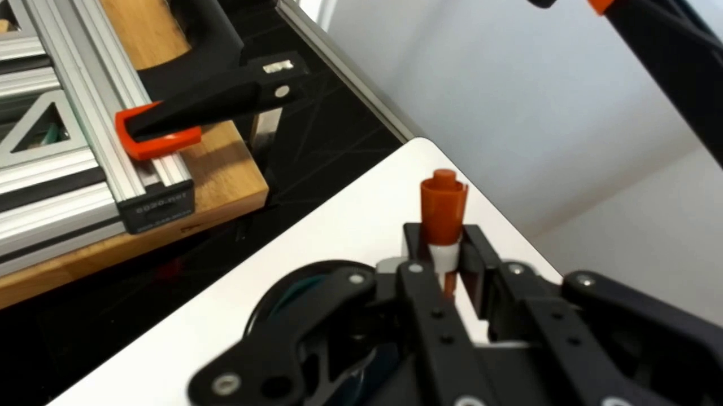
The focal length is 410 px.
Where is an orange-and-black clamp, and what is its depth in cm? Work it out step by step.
Location: (257, 88)
Endpoints: (121, 142), (307, 68)
Apparent size = √((307 - 121)² + (142 - 68)²) = 200 px
Real size ≈ 10.7 cm
Depth = focal length × real size / apparent size = 410 × 10.7 / 200 = 21.9 cm
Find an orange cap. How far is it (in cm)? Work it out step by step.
Location: (443, 190)
Endpoints: (444, 169), (444, 245)
Apparent size = 245 - 169 = 76 px
Real size ≈ 3.1 cm
Depth = focal length × real size / apparent size = 410 × 3.1 / 76 = 16.7 cm
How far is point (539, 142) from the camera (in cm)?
111.1
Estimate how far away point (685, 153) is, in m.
0.893
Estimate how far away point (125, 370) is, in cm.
25.9
